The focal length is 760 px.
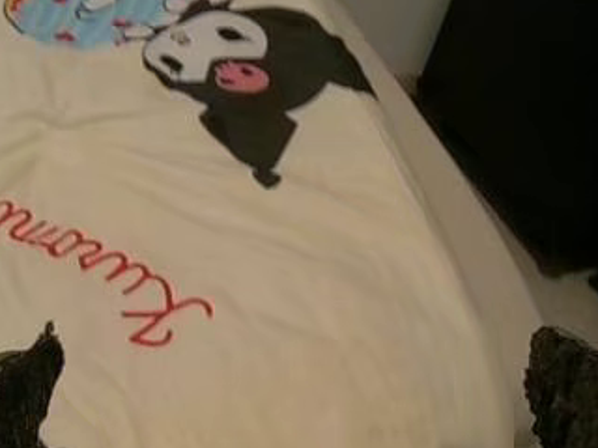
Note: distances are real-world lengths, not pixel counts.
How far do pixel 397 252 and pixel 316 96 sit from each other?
139 millimetres

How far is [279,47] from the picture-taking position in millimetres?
557

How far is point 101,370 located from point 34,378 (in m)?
0.26

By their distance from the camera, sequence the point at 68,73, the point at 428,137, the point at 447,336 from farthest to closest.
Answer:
the point at 428,137
the point at 68,73
the point at 447,336

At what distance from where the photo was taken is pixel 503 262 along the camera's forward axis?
551 mm

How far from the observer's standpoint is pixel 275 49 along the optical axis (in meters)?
0.55

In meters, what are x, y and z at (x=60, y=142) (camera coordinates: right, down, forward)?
(-0.146, -0.050, 0.455)

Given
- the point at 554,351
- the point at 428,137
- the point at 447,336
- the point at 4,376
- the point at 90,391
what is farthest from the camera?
the point at 428,137

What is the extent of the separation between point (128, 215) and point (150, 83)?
12.5cm

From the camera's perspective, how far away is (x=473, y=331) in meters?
0.43

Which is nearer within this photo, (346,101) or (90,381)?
(90,381)

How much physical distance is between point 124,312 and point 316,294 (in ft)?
0.34

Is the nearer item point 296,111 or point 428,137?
point 296,111

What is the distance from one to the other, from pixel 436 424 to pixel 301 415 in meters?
0.07

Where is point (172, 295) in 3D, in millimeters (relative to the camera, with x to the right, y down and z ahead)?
(-66, 38, 386)

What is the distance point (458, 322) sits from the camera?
0.43 metres

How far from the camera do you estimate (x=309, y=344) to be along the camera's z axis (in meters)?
0.39

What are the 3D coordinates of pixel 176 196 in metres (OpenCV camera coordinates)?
(-0.071, -0.015, 0.437)

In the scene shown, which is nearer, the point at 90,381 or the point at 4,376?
the point at 4,376

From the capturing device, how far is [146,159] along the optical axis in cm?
45.6

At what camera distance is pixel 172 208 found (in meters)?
0.43

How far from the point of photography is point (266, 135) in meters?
0.49

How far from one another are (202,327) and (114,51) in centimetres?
24.2
